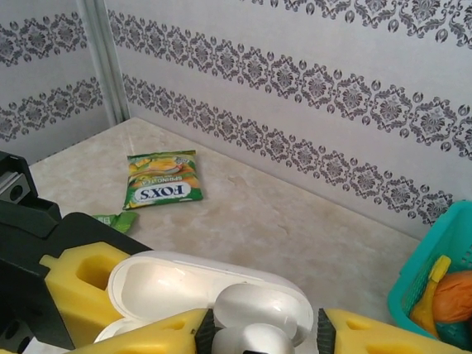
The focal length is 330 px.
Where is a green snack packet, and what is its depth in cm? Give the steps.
Location: (162, 178)
Edges: (128, 182), (195, 174)
Size in the image = √((195 - 128)² + (182 - 174)²) = 67 px
Physical size ≈ 12.4 cm
Depth = focal length · physical size / size in the image = 330 · 12.4 / 67 = 61.1 cm
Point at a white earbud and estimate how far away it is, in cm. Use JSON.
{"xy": [256, 351], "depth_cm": 8.2}
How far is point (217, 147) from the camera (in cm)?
72.1
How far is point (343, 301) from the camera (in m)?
0.462
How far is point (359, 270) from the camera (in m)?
0.505
